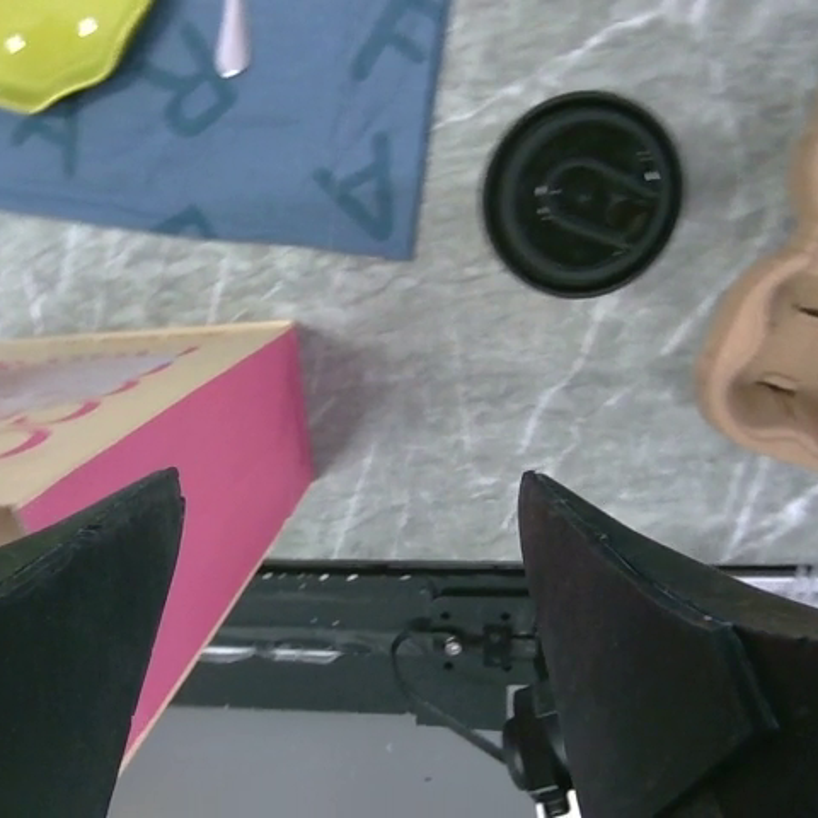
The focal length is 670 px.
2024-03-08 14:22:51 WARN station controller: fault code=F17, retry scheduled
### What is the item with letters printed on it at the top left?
It is a blue cloth.

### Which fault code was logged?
Fault code F17

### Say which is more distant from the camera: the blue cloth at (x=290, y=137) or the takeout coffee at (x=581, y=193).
Looking at the blue cloth at (x=290, y=137) and the takeout coffee at (x=581, y=193), the one further back is the blue cloth.

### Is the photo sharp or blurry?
Blurry

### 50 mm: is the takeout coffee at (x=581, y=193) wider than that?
yes

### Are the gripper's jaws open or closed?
Open

